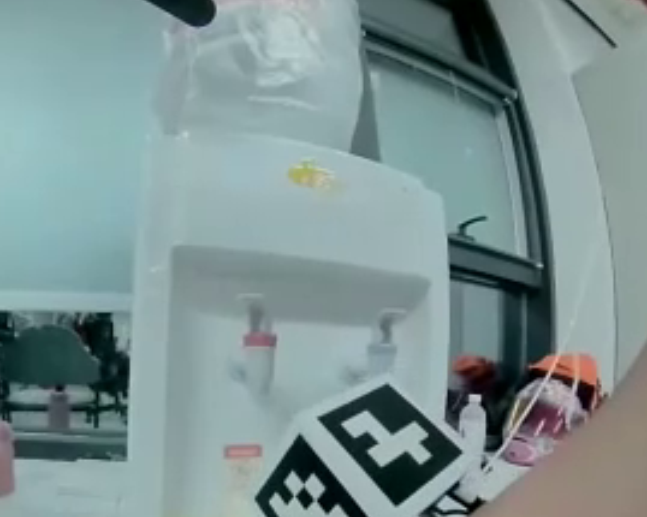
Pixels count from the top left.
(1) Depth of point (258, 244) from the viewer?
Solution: 29.3 cm.
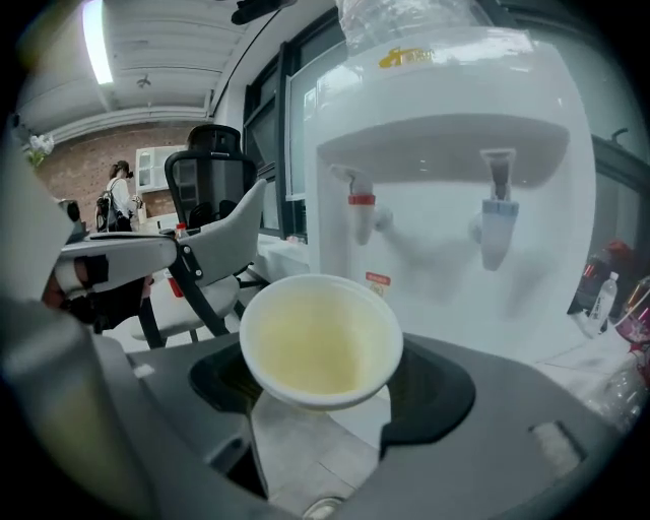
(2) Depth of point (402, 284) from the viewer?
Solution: 17.1 cm.
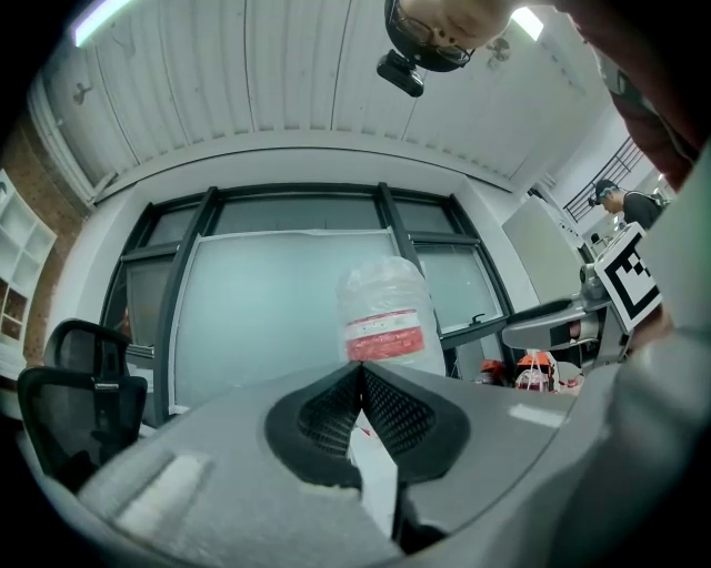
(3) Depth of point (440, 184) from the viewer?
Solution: 162.7 cm.
